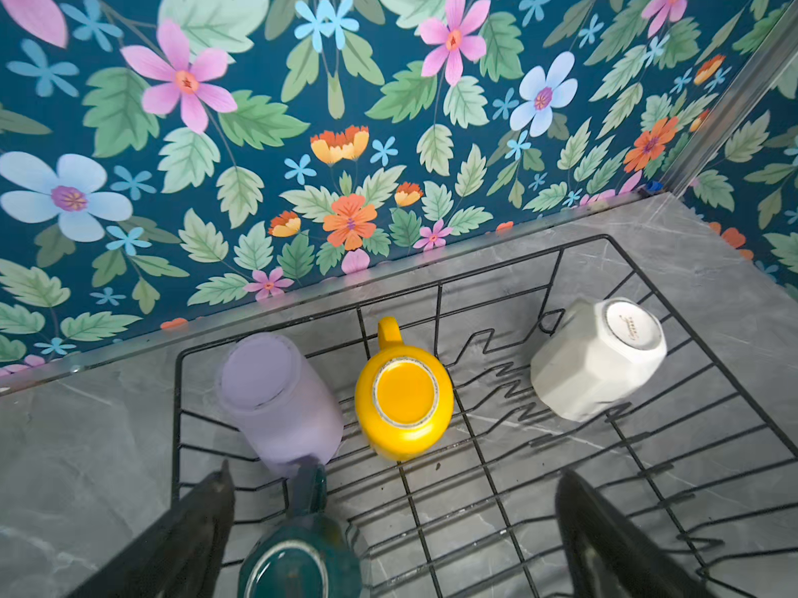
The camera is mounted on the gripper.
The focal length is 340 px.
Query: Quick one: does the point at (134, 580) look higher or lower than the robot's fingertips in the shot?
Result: lower
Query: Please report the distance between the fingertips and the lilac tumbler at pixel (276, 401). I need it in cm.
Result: about 15.8 centimeters
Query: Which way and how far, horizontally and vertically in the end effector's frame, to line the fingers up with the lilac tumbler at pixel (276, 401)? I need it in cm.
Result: left: 7.8 centimeters, then down: 7.4 centimeters
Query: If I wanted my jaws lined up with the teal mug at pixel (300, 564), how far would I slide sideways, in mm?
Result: left: 53 millimeters
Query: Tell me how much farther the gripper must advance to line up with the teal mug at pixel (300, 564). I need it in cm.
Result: about 4.9 centimeters
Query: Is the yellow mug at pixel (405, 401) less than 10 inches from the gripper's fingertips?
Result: yes
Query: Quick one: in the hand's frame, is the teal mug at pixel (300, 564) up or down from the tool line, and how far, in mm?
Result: down: 128 millimeters
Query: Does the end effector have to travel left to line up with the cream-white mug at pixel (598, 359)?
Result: no
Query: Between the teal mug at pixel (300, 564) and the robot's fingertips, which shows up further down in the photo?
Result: the teal mug at pixel (300, 564)
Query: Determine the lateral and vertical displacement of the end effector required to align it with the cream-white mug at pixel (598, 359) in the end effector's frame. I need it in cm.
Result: right: 17.2 centimeters, then down: 8.2 centimeters
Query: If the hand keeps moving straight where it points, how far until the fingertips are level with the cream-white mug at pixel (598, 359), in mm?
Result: about 168 millimeters
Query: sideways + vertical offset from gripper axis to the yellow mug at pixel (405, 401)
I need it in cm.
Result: right: 1.0 centimeters, then down: 9.4 centimeters
